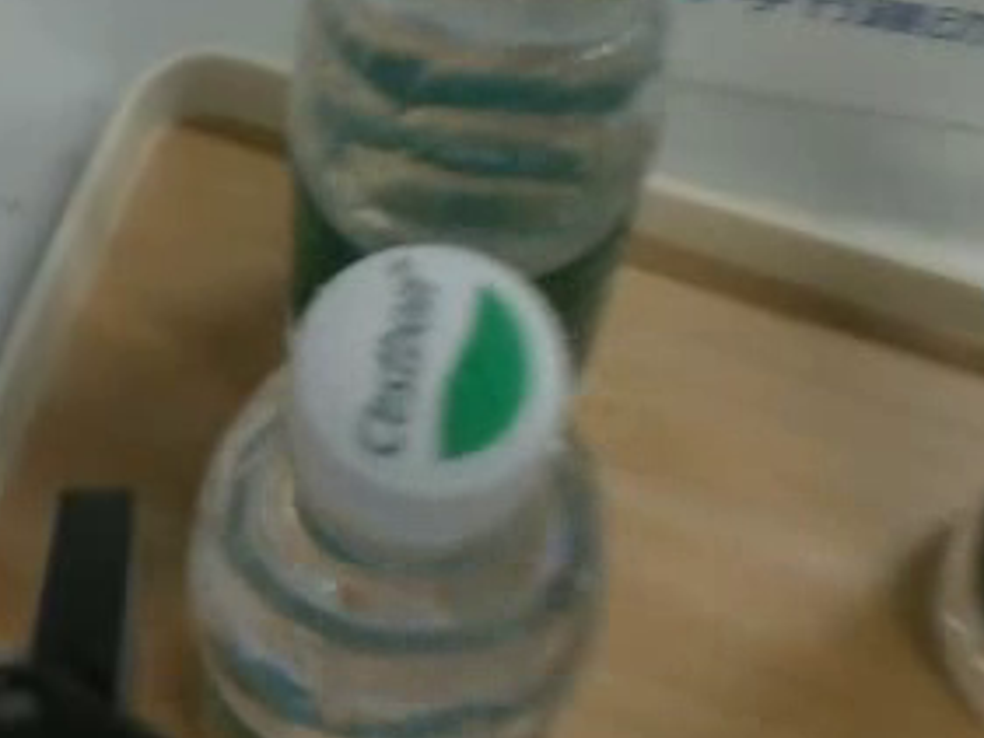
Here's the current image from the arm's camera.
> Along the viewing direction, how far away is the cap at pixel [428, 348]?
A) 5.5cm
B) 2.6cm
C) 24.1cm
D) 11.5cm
C
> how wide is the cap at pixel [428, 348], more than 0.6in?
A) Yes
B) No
A
